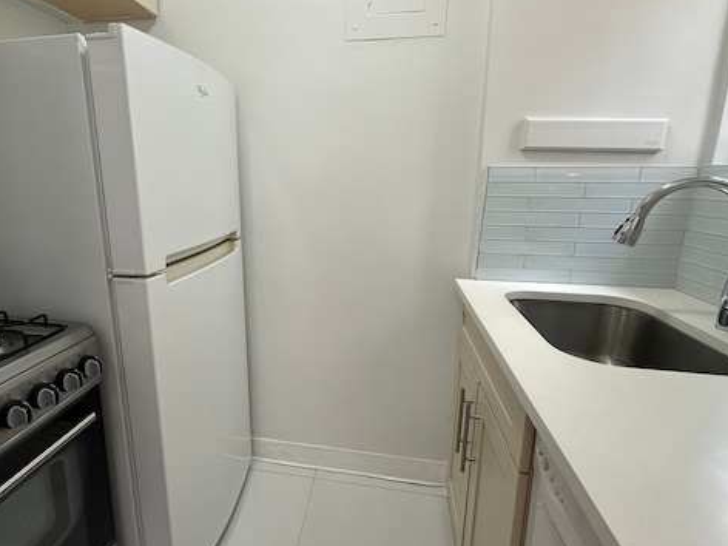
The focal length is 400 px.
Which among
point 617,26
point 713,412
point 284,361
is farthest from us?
point 284,361

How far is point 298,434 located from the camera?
181 centimetres

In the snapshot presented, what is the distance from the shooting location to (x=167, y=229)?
96cm

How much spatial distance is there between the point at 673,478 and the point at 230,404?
126 centimetres

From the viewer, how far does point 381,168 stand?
5.03 ft

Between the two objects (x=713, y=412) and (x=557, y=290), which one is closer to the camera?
(x=713, y=412)

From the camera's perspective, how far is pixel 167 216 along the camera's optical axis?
959 mm

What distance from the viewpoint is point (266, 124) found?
150cm

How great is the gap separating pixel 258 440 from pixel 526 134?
5.47 ft

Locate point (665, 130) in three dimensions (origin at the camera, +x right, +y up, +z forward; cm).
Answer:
(95, 46, 140)

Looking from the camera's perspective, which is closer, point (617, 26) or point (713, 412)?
point (713, 412)

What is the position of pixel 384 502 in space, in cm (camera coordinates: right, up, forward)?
(7, -93, 170)

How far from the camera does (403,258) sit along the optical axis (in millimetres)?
1608

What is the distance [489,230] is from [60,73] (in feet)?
4.45

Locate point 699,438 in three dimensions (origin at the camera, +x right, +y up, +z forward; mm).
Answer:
(477, -238, 657)

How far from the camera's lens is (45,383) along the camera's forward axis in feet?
2.43

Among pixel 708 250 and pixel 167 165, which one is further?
pixel 708 250

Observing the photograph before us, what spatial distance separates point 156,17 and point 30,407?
1.47 metres

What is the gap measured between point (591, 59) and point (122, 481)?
1.89 m

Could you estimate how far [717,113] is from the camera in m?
1.38

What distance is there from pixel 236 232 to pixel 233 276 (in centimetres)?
18

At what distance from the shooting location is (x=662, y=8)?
1328 mm

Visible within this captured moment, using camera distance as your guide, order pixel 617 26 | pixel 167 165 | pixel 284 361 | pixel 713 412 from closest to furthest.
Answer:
pixel 713 412 < pixel 167 165 < pixel 617 26 < pixel 284 361
